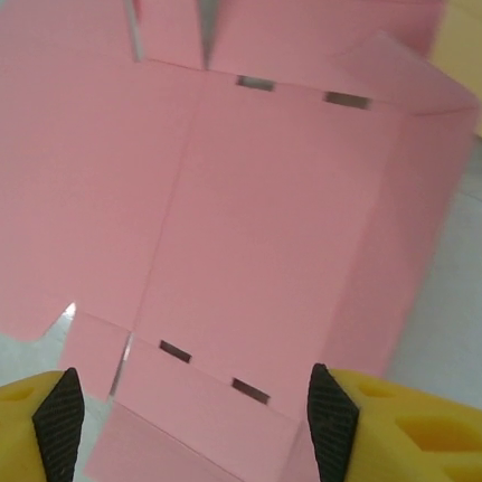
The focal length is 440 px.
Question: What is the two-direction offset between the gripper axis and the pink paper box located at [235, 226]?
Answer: 23 mm to the right / 29 mm down

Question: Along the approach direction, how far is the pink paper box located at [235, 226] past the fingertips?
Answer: around 139 mm

